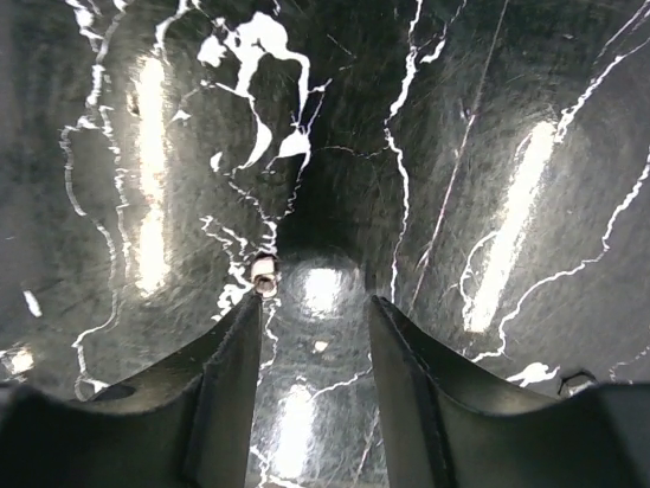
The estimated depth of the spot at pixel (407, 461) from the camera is 3.5 inches.
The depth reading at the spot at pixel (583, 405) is 1.4 inches.
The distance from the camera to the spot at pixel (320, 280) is 6.2 inches.
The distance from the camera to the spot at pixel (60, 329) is 6.5 inches.
